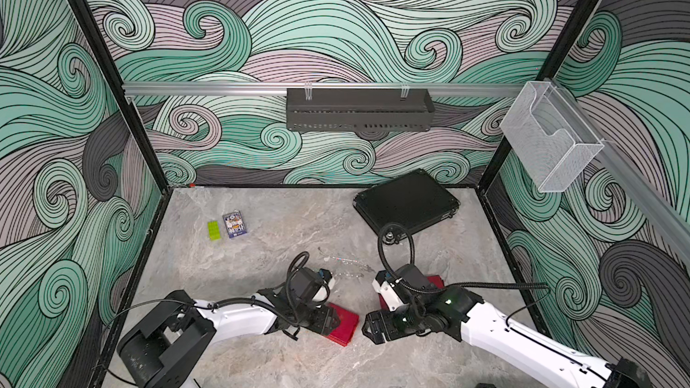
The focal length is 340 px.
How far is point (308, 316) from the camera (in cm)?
76.0
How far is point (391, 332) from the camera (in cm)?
70.0
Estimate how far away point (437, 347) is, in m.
0.864
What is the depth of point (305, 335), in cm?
88.6
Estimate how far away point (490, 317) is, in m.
0.533
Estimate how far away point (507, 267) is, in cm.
102.4
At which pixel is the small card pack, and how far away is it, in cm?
(235, 225), 110.4 cm
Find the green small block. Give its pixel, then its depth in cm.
(213, 226), 109.6 cm
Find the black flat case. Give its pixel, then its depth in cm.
(395, 206), 112.3 cm
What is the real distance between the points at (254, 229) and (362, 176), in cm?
44.2
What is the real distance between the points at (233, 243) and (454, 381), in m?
0.721
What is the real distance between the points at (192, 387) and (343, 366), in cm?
40.0
